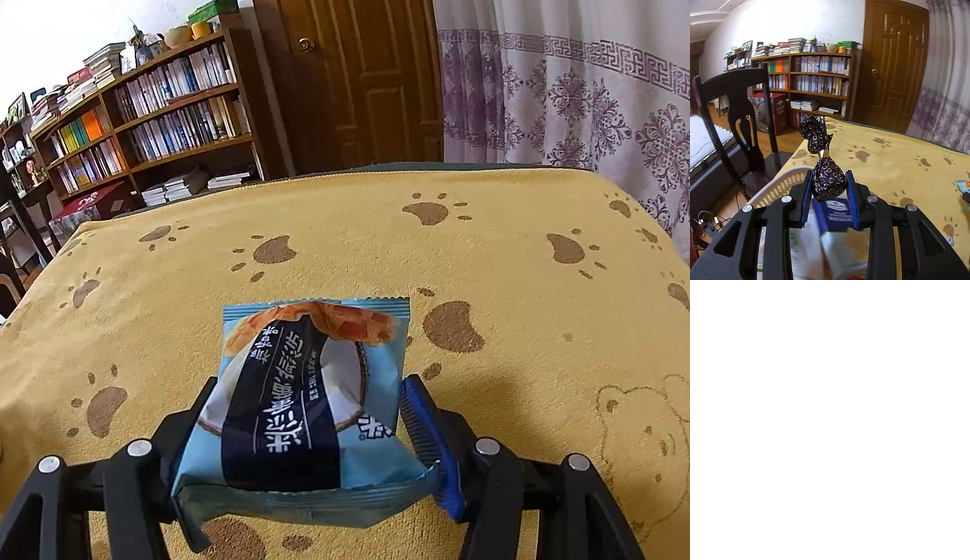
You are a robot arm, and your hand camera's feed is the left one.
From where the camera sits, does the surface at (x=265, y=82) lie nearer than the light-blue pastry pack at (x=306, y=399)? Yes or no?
no

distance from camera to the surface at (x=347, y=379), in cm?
9.5 centimeters

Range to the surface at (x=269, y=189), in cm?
38.6 centimeters

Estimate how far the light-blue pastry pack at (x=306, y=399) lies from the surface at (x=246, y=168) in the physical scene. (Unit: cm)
172.4 centimeters

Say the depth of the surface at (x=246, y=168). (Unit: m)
1.616 meters

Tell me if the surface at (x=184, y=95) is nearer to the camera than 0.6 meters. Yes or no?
no

